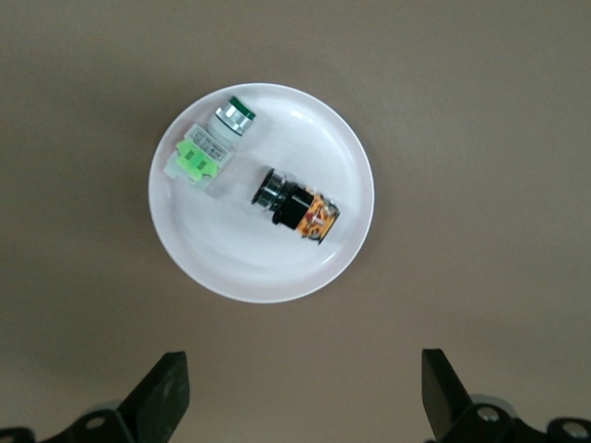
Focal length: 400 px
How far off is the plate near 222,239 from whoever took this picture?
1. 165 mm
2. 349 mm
2
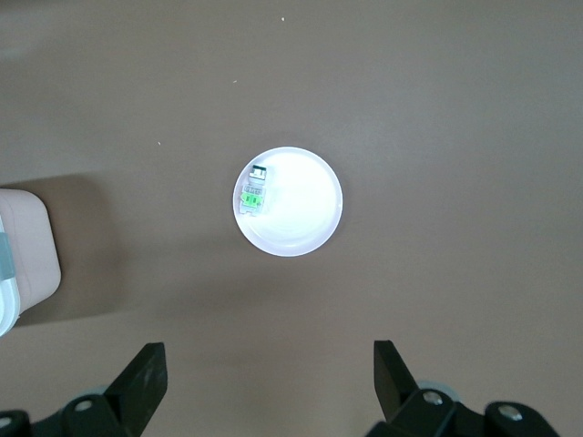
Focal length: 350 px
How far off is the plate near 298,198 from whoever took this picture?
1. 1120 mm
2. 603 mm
2
